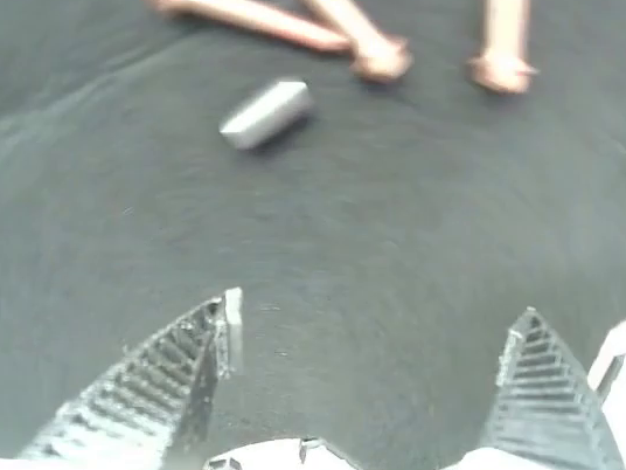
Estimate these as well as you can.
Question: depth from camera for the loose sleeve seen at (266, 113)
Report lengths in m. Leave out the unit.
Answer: 0.226

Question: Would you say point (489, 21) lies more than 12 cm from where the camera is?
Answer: Yes

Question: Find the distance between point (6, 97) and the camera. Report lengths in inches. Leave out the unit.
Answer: 8.8

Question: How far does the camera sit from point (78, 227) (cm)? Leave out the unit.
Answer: 24.3

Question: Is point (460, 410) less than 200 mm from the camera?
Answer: No

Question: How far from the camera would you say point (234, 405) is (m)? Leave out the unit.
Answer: 0.277

